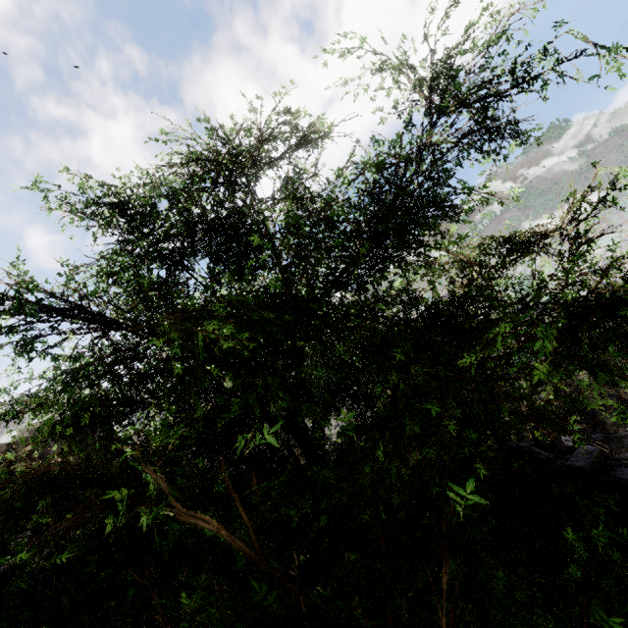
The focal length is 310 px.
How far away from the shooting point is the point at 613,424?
12.7 metres

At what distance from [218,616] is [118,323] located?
7.88 feet

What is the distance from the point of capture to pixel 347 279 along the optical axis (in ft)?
12.4

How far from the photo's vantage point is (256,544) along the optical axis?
1316 millimetres

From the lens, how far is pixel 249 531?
4.37 feet

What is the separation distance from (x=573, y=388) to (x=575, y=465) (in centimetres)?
1638

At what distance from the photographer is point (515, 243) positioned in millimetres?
5820

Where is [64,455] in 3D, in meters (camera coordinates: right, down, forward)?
(-4.96, 2.82, 6.24)

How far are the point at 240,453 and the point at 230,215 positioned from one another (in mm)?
4383

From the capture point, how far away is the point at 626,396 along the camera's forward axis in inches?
580

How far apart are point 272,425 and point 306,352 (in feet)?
14.0

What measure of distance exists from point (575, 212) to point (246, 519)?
19.6 ft

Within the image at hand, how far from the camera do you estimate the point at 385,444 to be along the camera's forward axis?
3.54 meters

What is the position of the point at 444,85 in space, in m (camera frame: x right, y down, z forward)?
(1.17, -2.03, 2.80)

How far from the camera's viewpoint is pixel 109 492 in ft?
5.16

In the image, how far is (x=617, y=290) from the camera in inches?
98.6

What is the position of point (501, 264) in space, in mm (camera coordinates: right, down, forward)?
(3478, -917, 5812)
